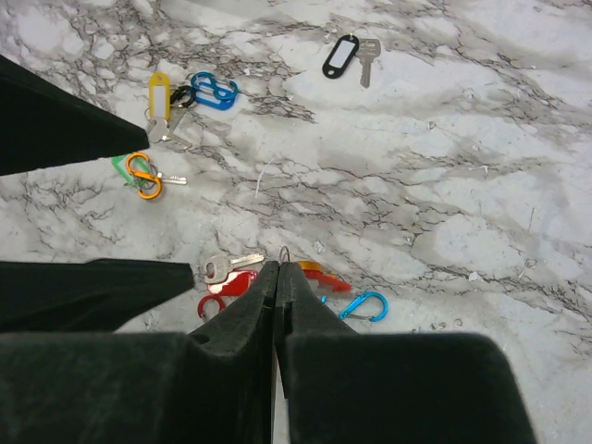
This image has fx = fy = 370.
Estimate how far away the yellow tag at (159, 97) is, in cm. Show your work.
Physical size ~ 4.2 cm
Opposite edges: (159, 72), (159, 117)
Size in the image = 117 - 72 = 45 px
Distance from the camera = focal length * physical size / size in the image = 370 * 4.2 / 45 = 34.5 cm
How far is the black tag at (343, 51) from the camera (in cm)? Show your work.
Physical size ~ 4.9 cm
Opposite edges: (327, 77), (353, 36)
Size in the image = sqrt((353 - 327)**2 + (77 - 36)**2) = 49 px
Distance from the camera = focal length * physical size / size in the image = 370 * 4.9 / 49 = 37.0 cm
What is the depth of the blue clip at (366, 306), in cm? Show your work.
Physical size ~ 3.1 cm
Opposite edges: (347, 306), (388, 306)
Size in the image = 388 - 347 = 41 px
Distance from the camera = focal length * physical size / size in the image = 370 * 3.1 / 41 = 28.0 cm
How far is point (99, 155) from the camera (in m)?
0.17
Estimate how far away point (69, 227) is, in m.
0.35
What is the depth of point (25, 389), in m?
0.03
